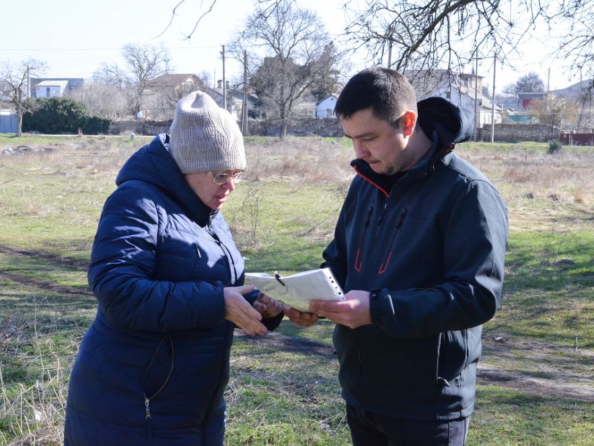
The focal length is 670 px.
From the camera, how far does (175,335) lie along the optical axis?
2350 millimetres

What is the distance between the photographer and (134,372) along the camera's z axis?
229 cm

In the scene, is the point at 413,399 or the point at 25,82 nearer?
the point at 413,399

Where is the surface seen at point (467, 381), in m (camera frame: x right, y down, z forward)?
(0.61, 0.57, 2.41)

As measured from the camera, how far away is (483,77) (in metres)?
7.76

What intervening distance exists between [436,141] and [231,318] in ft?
3.17

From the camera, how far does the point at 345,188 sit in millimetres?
18121

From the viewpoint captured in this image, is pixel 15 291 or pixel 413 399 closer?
pixel 413 399

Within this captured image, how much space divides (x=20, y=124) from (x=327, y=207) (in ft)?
134

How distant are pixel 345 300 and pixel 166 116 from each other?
64818mm

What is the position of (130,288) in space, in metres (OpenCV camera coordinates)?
(-0.54, 0.21, 2.19)

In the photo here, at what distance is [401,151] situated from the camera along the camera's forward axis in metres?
2.48

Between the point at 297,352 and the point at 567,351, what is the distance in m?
2.90

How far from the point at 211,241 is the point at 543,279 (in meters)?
8.54

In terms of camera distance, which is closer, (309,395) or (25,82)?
(309,395)

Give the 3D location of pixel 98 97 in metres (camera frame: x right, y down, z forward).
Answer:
(-21.42, -13.54, 72.57)

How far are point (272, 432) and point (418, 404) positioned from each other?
74.5 inches

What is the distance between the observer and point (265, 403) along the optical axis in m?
4.54

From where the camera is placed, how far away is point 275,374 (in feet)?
17.7

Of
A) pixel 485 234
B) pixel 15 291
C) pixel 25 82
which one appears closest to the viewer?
pixel 485 234

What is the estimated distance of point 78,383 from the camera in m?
2.36

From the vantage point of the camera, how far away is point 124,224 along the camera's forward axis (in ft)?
7.42

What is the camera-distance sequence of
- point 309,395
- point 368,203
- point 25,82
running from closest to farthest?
point 368,203 < point 309,395 < point 25,82
